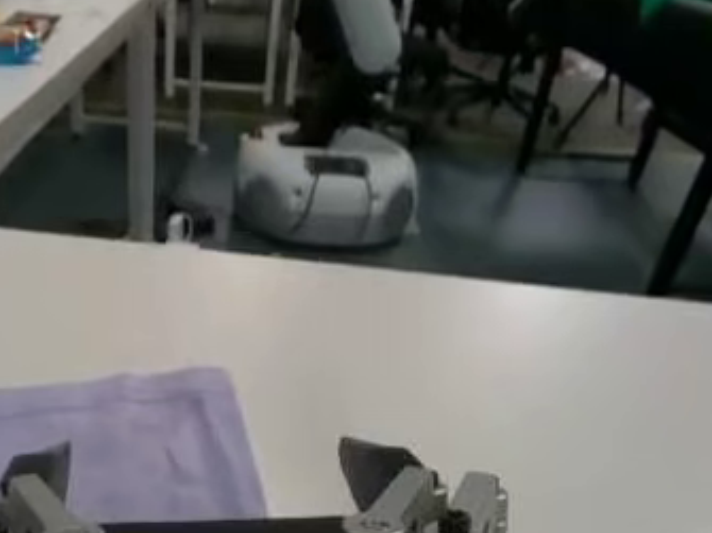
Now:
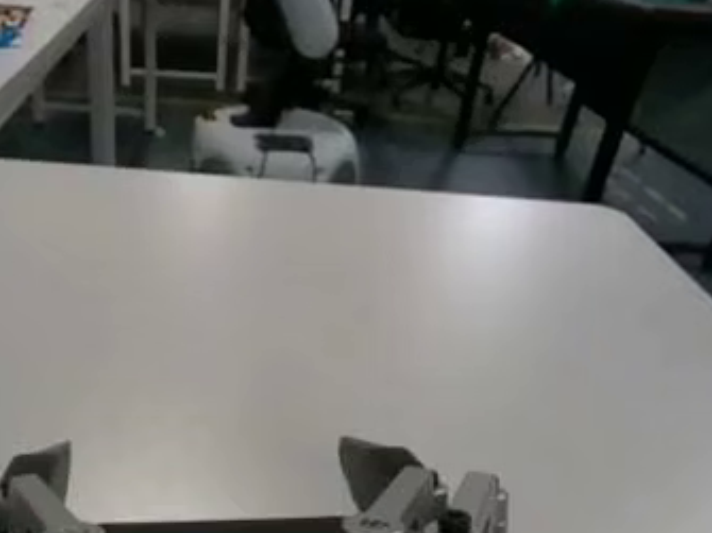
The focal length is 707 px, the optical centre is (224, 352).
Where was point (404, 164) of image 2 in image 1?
[463, 188]
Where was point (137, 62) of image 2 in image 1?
[181, 72]
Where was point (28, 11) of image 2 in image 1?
[55, 21]
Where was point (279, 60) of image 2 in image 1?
[332, 73]
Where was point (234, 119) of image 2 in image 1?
[283, 138]
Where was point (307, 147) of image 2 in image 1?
[362, 171]
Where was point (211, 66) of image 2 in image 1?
[259, 78]
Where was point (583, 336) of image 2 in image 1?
out of view
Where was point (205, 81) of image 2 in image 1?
[252, 94]
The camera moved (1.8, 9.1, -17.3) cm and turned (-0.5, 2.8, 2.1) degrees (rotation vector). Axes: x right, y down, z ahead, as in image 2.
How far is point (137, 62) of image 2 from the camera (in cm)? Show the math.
In image 1: (181, 72)
Lens distortion: small
With the camera's turn undone = (181, 72) rotated by (0.5, -2.8, -2.1) degrees = (136, 66)
Parallax in y = 66 - 62 = 4 px, too small to triangulate
Estimated depth ≈ 391.7 cm
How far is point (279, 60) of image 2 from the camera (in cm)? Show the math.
In image 1: (332, 73)
Lens distortion: small
With the camera's turn undone = (332, 73) rotated by (0.5, -2.8, -2.1) degrees = (287, 64)
Parallax in x = 287 - 279 = 8 px, too small to triangulate
Estimated depth ≈ 237.4 cm
